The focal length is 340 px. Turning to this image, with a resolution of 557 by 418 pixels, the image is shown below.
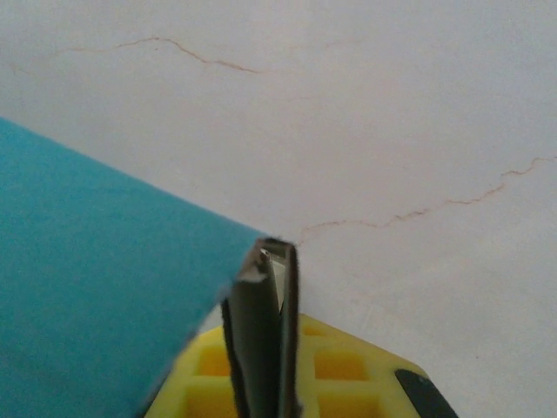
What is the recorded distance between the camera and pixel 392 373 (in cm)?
6.3

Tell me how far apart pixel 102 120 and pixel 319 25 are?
14.4cm

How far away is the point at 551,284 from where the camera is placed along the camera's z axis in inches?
6.27

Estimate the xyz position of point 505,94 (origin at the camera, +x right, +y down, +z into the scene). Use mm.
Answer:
(132, -66, 196)

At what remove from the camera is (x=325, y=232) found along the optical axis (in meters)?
0.169

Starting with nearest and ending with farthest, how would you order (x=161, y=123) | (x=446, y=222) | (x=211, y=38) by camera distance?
(x=446, y=222) → (x=161, y=123) → (x=211, y=38)

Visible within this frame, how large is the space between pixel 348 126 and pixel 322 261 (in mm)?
77

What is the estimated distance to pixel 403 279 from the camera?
16.1 cm

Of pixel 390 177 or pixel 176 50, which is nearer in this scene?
pixel 390 177

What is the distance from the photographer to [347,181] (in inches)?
7.02

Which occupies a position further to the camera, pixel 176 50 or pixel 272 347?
pixel 176 50

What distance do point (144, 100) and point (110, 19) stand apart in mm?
71

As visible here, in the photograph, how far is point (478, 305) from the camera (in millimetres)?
156

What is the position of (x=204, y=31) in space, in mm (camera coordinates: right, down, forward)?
(-45, -112, 215)

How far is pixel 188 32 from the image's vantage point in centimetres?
21.4

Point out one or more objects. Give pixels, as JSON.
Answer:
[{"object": "blue panel", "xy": [97, 262]}]

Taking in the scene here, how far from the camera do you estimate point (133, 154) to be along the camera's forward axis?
18.5 cm

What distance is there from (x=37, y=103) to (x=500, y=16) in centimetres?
28.9
